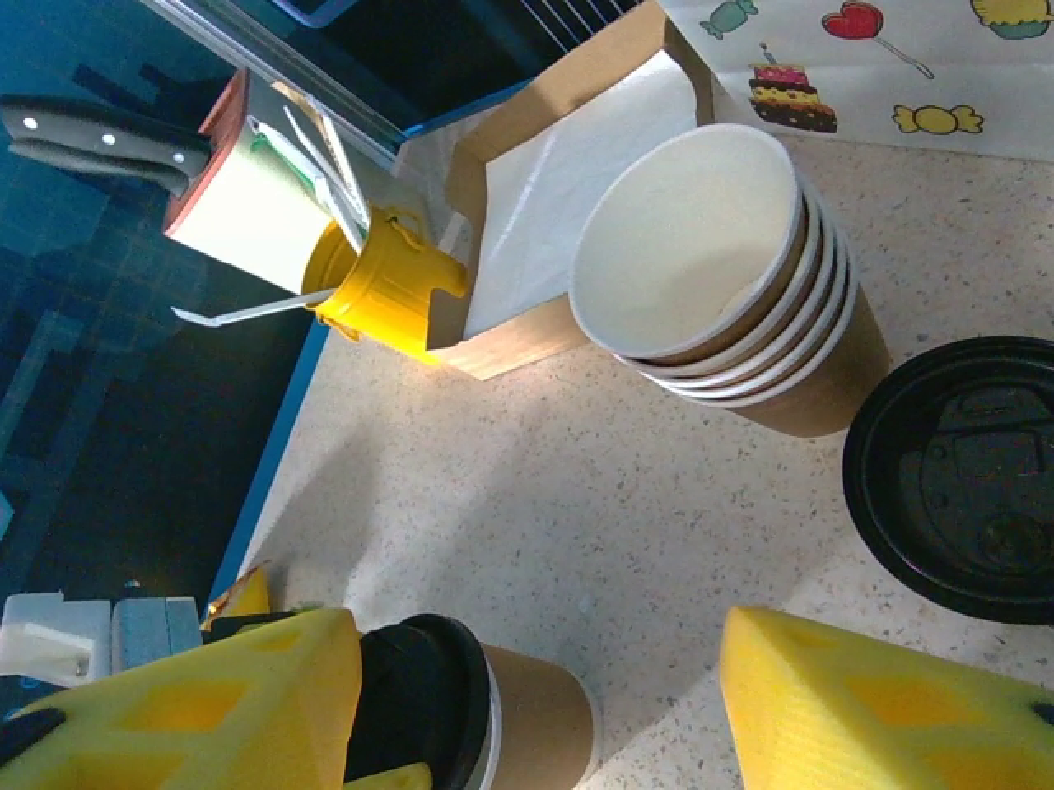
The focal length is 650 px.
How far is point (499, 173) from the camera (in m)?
0.553
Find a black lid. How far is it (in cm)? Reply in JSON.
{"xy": [949, 445], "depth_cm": 23.3}
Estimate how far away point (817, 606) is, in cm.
28.1
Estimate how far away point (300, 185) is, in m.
0.525
